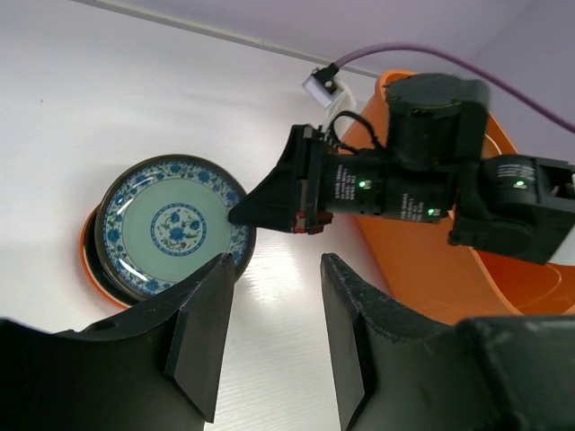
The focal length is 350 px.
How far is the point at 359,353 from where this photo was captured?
7.1 centimetres

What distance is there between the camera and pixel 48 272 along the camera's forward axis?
12.71 inches

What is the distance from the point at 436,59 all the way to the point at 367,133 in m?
0.52

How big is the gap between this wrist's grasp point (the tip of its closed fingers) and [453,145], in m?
0.17

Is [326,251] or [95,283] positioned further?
[326,251]

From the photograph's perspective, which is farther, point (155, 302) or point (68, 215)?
point (68, 215)

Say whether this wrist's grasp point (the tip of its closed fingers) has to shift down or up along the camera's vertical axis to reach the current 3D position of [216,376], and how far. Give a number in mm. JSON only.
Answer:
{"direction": "down", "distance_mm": 36}

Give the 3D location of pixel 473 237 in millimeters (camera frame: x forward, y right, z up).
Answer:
(263, 138, -13)

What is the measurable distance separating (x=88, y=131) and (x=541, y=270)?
66.9cm

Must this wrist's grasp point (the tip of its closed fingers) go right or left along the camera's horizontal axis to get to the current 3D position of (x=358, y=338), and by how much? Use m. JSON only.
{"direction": "right", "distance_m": 0.020}

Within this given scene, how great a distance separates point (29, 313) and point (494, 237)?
38.5cm

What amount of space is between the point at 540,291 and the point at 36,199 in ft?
2.19

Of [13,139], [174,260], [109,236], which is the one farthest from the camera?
[13,139]

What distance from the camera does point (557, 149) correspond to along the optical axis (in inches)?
28.72

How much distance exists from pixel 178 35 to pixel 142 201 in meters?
0.35

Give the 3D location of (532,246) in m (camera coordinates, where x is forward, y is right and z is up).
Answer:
(0.256, 0.179, -0.019)

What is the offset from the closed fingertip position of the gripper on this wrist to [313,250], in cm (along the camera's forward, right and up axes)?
(33.4, 3.8, -2.4)

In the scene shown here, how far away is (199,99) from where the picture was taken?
1.681ft

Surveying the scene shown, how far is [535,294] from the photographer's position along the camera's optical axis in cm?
52.7

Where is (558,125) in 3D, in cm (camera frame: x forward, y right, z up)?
(72.6, 56.1, 19.9)

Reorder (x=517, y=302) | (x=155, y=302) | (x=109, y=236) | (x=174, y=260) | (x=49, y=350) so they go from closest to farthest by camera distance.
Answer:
(x=49, y=350), (x=155, y=302), (x=109, y=236), (x=174, y=260), (x=517, y=302)

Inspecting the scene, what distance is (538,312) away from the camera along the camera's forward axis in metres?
0.47

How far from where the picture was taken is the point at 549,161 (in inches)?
10.66

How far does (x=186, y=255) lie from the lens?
1.129 feet

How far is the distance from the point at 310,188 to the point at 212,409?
21.3 centimetres

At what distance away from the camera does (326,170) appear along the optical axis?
30.6 cm

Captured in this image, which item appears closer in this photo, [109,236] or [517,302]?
[109,236]
